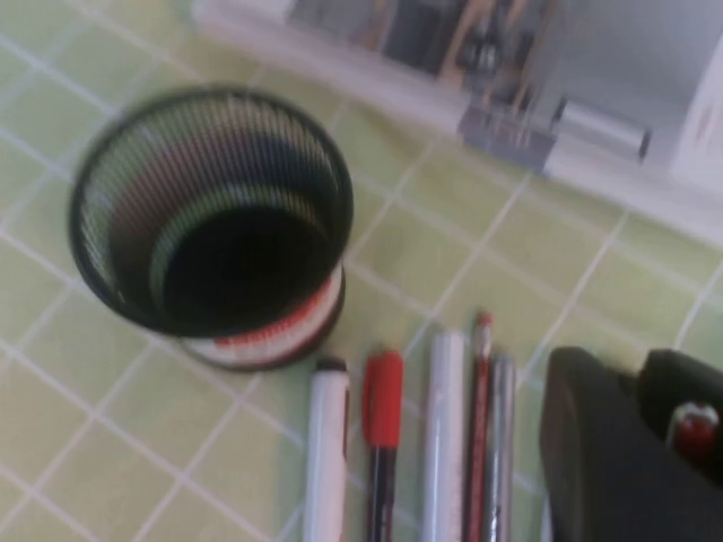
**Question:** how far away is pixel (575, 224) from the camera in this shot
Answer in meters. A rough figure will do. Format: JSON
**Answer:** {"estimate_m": 0.33}

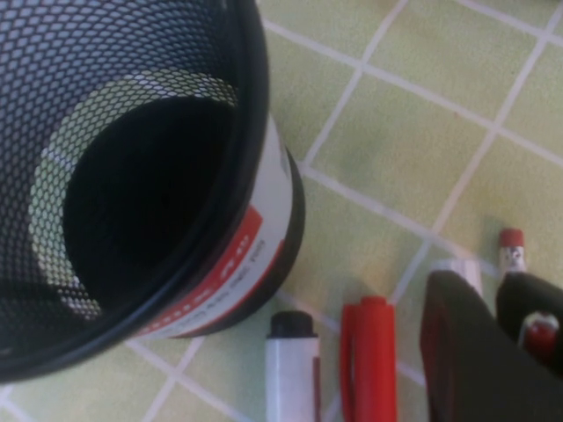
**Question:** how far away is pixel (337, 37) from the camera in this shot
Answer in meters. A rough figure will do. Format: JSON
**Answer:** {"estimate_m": 0.20}

